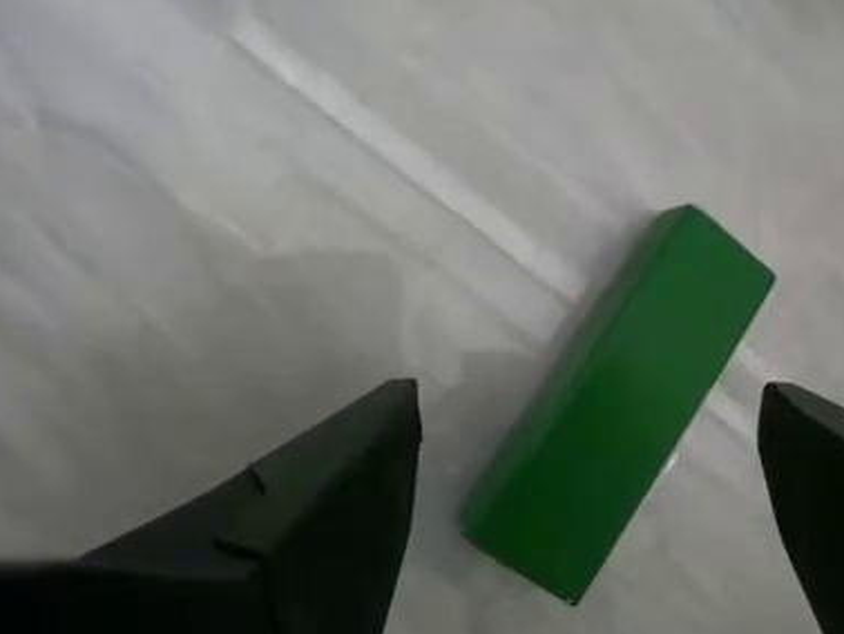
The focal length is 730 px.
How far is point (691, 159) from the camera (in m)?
0.153
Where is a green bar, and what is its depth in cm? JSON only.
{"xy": [621, 436], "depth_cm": 13.4}
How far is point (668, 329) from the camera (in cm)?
13.7
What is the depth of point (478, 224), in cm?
14.2
